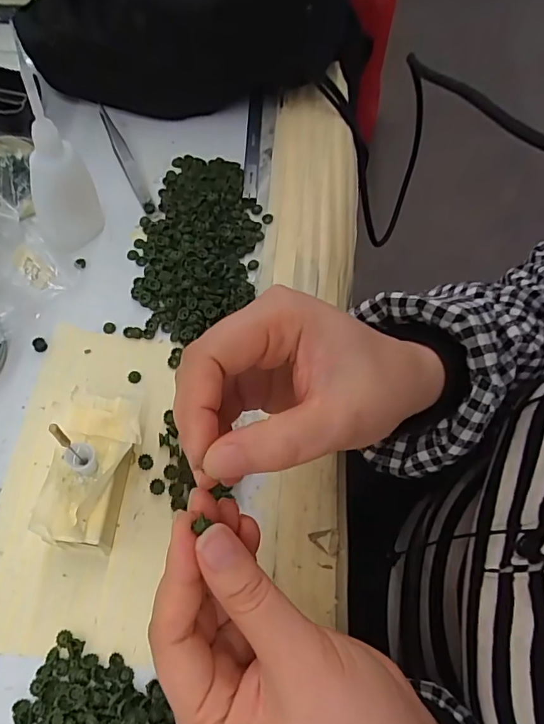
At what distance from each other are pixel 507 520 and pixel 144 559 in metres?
0.183

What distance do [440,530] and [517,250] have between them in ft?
4.864

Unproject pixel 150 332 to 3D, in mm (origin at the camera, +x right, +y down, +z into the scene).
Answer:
(-85, -17, 304)

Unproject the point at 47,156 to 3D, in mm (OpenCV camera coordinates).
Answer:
(-141, -122, 284)

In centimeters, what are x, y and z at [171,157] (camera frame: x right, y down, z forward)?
(-8.8, -15.8, 39.1)

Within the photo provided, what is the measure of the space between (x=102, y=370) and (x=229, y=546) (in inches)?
6.85

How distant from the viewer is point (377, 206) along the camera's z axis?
190.8 centimetres

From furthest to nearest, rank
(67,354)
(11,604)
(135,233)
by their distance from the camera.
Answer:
(135,233) > (67,354) > (11,604)

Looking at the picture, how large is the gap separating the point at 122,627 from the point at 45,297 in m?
0.217

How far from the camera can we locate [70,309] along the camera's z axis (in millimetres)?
303

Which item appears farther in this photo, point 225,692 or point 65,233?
point 65,233

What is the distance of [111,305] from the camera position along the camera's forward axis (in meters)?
0.311

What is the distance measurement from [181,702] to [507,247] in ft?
5.472

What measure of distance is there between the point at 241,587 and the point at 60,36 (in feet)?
1.371

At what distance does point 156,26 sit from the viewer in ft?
1.187

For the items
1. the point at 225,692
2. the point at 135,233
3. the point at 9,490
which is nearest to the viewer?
the point at 225,692

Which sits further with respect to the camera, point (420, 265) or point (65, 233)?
point (420, 265)

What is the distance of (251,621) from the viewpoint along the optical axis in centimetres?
14.9

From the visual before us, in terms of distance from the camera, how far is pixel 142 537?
0.783ft

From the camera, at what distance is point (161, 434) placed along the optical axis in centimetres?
26.6

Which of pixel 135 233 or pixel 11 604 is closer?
pixel 11 604

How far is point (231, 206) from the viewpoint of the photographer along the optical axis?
366mm

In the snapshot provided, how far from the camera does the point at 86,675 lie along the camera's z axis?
0.196 meters
